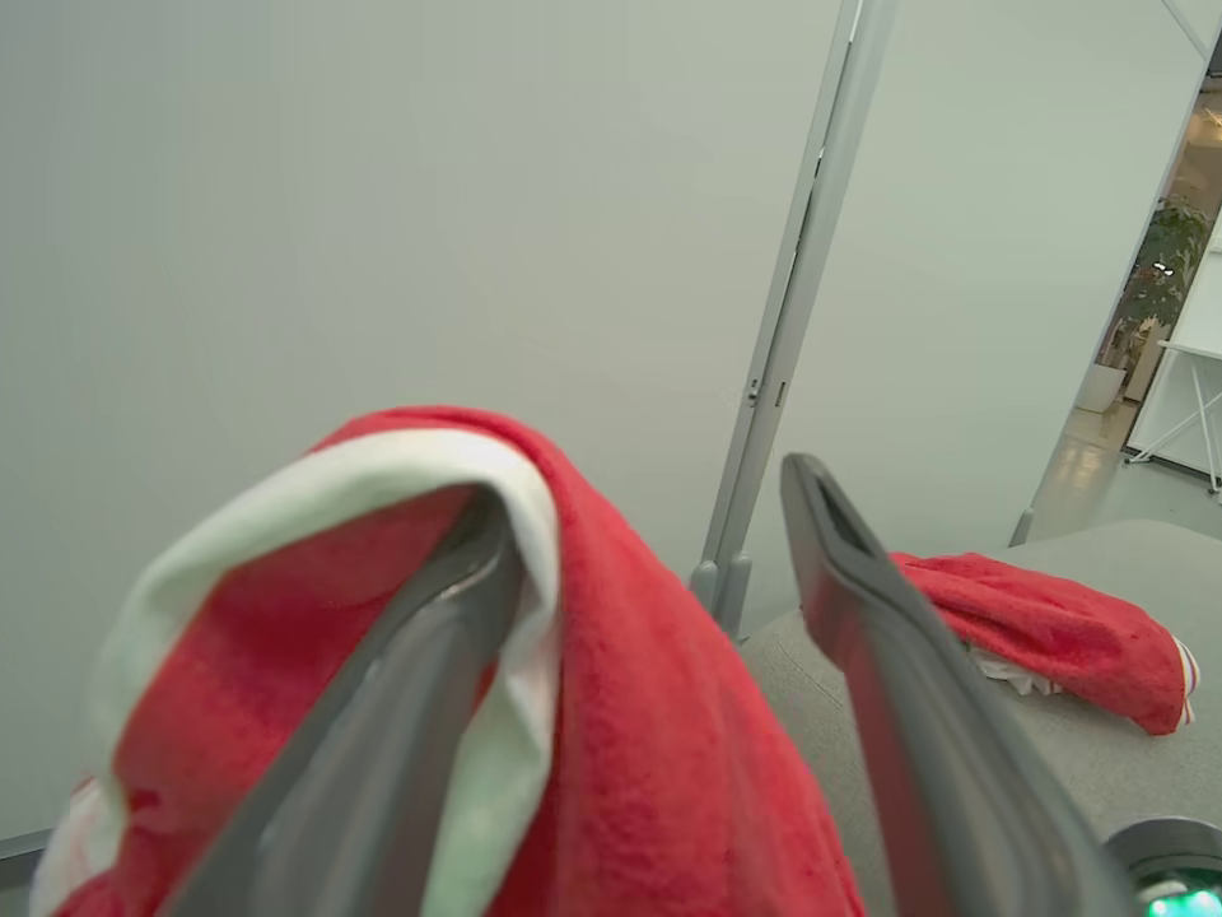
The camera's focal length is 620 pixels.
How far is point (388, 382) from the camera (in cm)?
52.6
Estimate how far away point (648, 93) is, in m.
0.562
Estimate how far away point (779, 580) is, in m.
0.964
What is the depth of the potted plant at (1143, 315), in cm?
361.1
